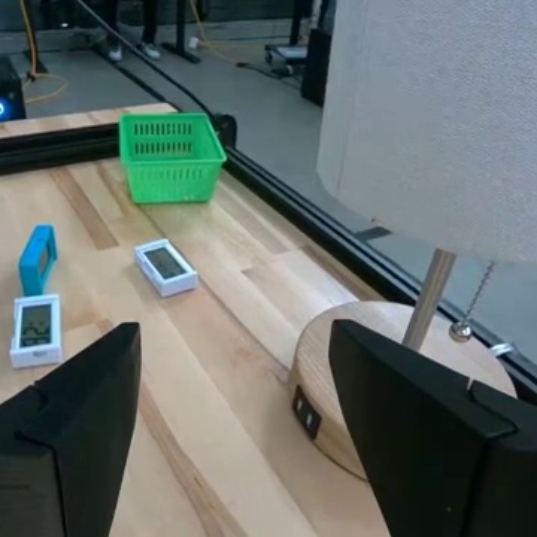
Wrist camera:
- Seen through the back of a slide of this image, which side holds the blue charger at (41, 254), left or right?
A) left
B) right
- B)
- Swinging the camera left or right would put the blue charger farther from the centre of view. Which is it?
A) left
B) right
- B)
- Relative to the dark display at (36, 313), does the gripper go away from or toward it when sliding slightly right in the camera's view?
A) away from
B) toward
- A)
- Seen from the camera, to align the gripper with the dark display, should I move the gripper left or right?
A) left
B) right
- A)
